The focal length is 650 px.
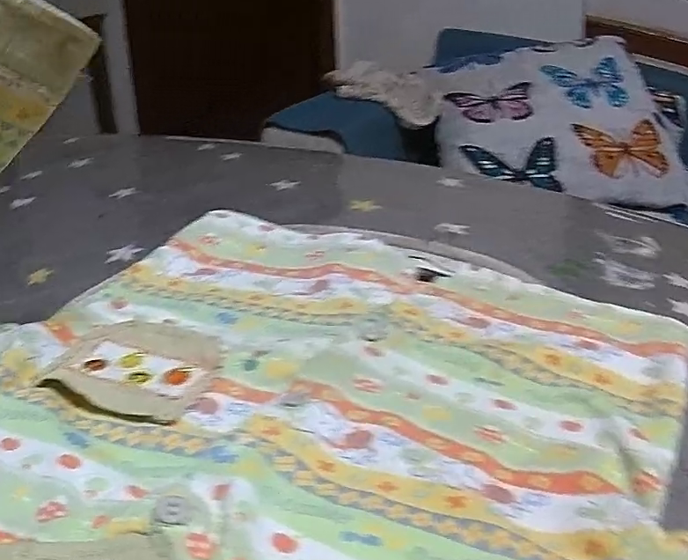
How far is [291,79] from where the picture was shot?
2.385 meters

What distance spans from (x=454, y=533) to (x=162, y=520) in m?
0.100

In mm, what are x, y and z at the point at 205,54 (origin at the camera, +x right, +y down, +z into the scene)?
(-509, -923, 2492)

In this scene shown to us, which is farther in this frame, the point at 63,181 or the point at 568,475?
the point at 63,181

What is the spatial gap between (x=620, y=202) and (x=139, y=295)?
4.311ft

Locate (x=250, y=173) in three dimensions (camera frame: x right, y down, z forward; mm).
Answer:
(-82, -98, 593)

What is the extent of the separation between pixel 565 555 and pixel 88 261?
0.354 metres

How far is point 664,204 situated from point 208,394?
1420 millimetres

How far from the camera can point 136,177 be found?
59.6 cm

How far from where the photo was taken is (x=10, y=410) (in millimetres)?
267

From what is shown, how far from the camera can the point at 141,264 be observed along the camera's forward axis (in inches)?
15.92

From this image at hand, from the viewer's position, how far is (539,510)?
223mm

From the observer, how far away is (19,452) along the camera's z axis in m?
0.242

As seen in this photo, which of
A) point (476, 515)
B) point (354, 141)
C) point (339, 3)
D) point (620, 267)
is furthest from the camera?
point (339, 3)

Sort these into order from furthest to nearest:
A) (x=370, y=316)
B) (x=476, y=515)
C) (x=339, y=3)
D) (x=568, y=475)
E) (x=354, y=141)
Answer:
(x=339, y=3) → (x=354, y=141) → (x=370, y=316) → (x=568, y=475) → (x=476, y=515)

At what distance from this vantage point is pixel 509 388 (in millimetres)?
306

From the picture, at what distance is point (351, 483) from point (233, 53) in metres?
2.435

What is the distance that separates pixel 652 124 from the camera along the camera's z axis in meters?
1.467

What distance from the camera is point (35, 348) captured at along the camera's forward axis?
0.311 meters

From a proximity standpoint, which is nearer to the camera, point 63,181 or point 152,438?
point 152,438

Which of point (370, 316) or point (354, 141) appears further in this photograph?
point (354, 141)

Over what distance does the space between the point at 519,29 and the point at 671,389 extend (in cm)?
181.9

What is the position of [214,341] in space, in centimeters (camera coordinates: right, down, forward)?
(-6.6, 3.1, 32.7)
